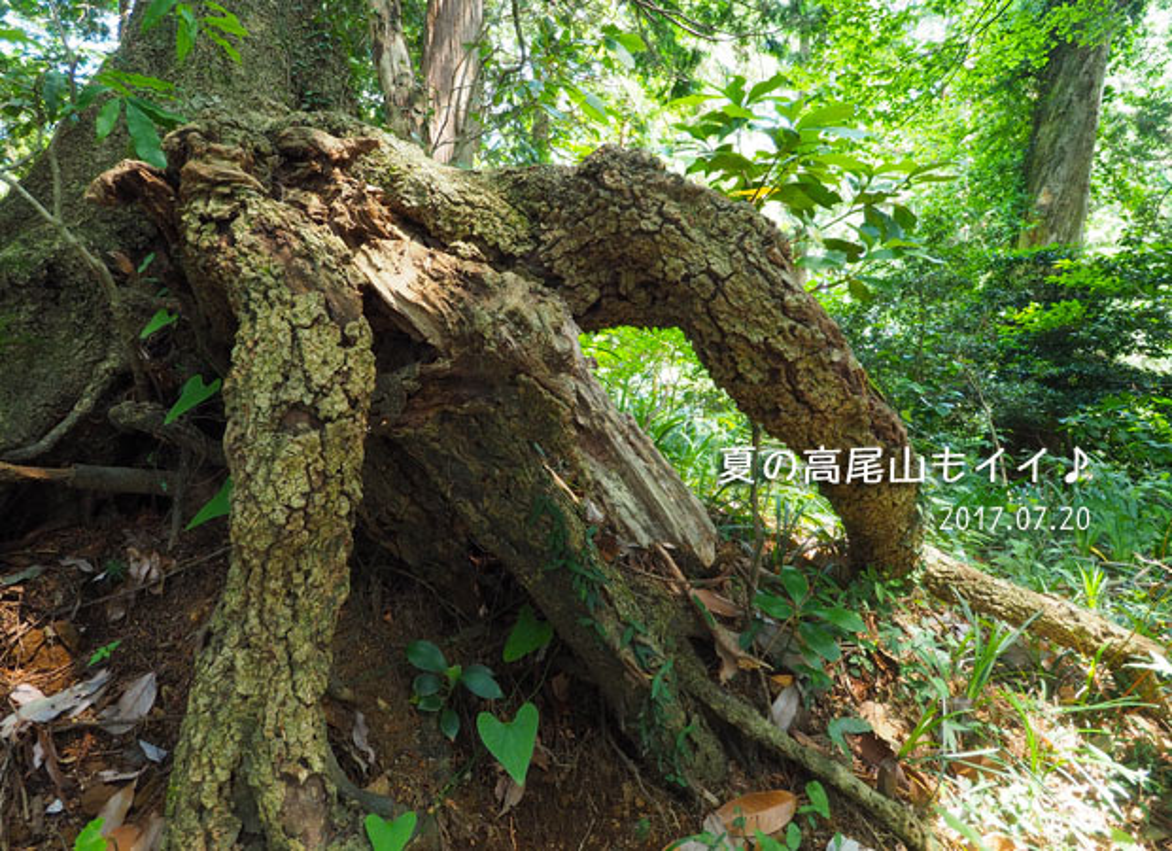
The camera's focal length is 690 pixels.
> Work out how far the green leaf at pixel (511, 740) is from the camera's viewpoint. Reply in plain English.
Maybe 0.88 m.
> Is the tree root at pixel (1042, 615) less than 0.57 m away from where the picture was taken? Answer yes or no.
no
> How much depth separates point (456, 572) from point (838, 572)? Reply in plain English.
Depth difference is 0.28 m.
> From where this photo was taken, how far away is the tree trunk at pixel (1065, 142)? Reply in plain English.
4.54 m or so.
> distance from camera to point (155, 543)? Reply in plain English.
Around 1.10 m.
> From where this photo was taken, how far away is point (620, 362)? Reply in plain English.
Close to 2.17 m.
